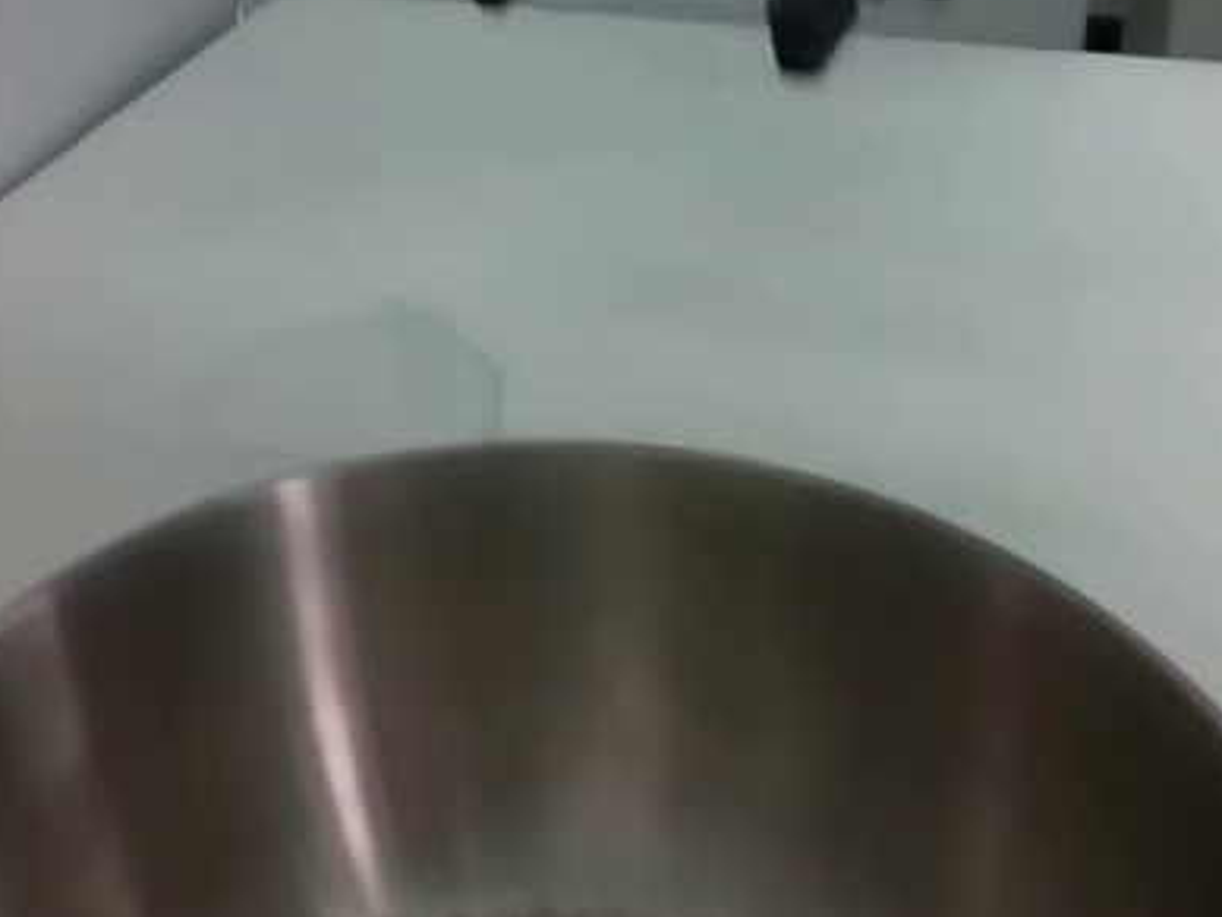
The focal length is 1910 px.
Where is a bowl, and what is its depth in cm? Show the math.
Location: (577, 694)
Edges: (560, 442), (560, 909)
Apparent span = 909 − 442 = 467 px
True span ≈ 9.1 cm
Depth = focal length × true span ÷ apparent span = 1910 × 9.1 ÷ 467 = 37.2 cm
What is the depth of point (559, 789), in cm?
37.8
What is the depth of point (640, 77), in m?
0.783
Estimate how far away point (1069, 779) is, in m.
0.320
